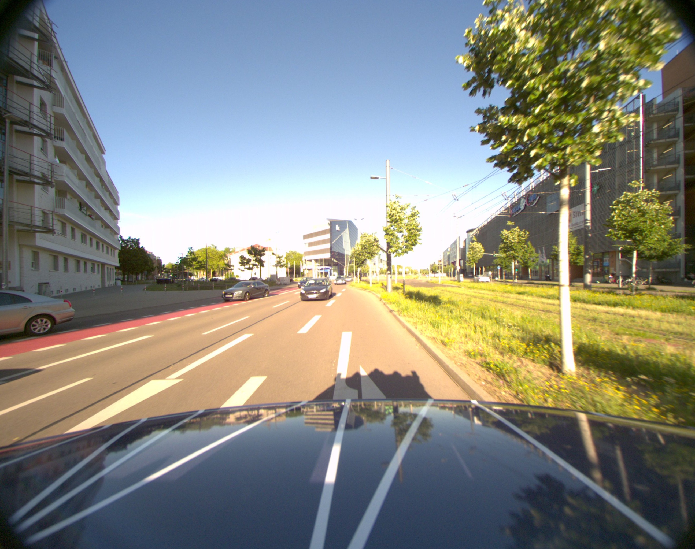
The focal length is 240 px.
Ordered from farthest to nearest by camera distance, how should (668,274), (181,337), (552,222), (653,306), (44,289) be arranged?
(552,222)
(668,274)
(44,289)
(653,306)
(181,337)

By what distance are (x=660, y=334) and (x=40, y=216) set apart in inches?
1296

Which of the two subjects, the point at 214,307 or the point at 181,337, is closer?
the point at 181,337

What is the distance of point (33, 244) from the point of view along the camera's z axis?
16495mm

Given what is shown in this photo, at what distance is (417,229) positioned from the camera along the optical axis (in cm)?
1385

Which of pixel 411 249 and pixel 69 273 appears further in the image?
pixel 69 273

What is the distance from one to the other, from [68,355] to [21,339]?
13.6ft

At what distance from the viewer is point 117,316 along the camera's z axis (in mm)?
12397

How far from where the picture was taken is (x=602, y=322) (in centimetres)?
860

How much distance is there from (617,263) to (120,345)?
172 ft

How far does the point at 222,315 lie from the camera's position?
1130cm

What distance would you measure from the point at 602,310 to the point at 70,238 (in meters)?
39.4

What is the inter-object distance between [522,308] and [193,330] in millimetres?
14270

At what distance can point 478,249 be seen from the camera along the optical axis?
115ft

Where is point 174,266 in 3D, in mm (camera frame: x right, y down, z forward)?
(-40986, -2595, 57257)

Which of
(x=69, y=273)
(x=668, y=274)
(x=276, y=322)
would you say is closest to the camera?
(x=276, y=322)

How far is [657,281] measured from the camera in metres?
29.5

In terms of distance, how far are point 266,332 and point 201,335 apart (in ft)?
6.36

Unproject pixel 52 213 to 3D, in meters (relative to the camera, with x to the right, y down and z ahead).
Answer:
(-23.36, -5.01, 19.27)

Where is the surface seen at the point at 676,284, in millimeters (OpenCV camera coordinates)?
(38052, 889, 28319)

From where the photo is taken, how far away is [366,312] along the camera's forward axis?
1077 centimetres

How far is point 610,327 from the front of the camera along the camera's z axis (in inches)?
305

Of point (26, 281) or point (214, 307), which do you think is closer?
point (214, 307)
